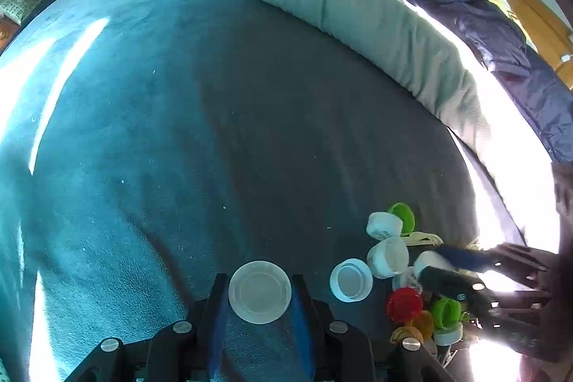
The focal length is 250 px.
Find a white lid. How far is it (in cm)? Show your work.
Pixel: (259, 288)
Endpoints: (260, 260), (260, 324)
Span in pixels = 324 - 260 = 64 px
Physical span ≈ 3.0 cm
Depth = focal length × physical span / span in pixels = 250 × 3.0 / 64 = 11.7 cm
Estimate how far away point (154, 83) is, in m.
0.223
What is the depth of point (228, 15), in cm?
29.2
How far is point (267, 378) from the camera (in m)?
0.148
